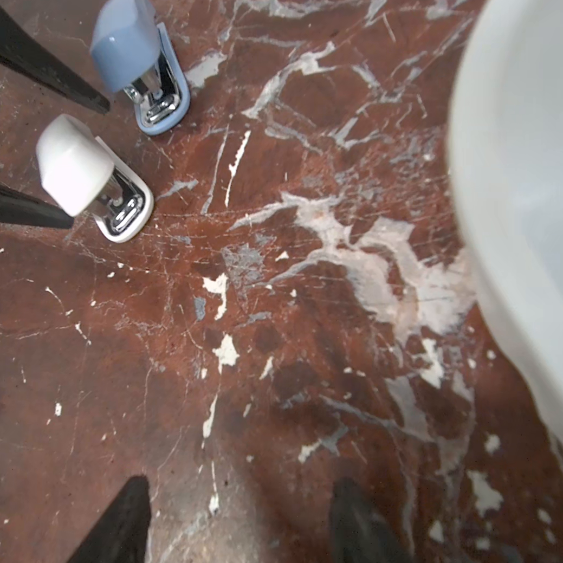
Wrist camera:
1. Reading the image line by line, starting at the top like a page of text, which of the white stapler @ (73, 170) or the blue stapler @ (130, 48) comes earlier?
the blue stapler
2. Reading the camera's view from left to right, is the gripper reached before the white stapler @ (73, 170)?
no
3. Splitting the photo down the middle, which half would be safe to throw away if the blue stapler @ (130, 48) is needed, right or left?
right
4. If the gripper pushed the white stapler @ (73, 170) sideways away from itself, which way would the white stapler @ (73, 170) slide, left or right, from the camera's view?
left
